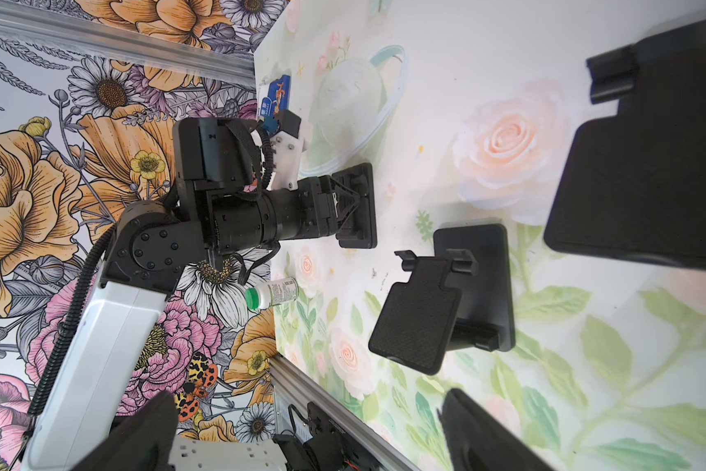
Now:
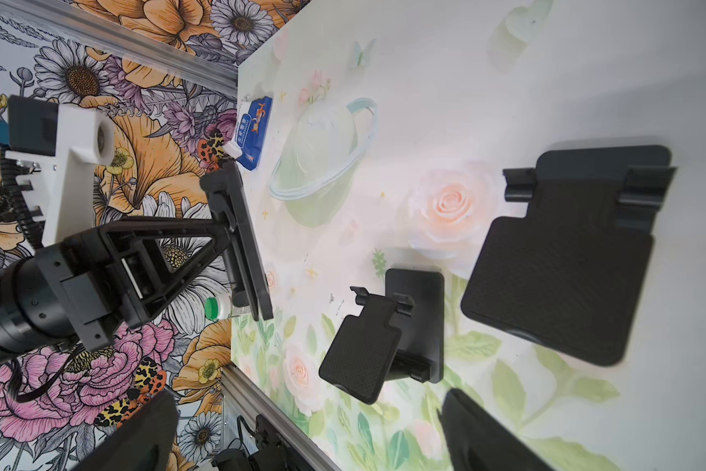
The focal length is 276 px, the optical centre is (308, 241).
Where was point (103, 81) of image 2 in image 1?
[129, 91]
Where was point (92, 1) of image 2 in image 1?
[109, 12]
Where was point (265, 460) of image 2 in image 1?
[320, 446]
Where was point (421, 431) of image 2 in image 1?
[493, 406]
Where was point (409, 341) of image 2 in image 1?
[470, 307]
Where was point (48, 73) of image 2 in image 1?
[81, 91]
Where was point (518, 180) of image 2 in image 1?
[609, 69]
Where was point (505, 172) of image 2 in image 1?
[590, 62]
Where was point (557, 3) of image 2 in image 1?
out of view
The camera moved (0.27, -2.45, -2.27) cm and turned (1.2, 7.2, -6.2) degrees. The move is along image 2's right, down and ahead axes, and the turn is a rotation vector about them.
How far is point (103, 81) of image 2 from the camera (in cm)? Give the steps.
Match in image 1: (129, 91)
Lens distortion: small, but non-square pixels can throw off triangulation
Depth by eye ≈ 56.6 cm
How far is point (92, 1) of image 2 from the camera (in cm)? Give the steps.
Match in image 1: (109, 12)
Lens distortion: small, but non-square pixels can throw off triangulation
Depth by eye ≈ 49.3 cm
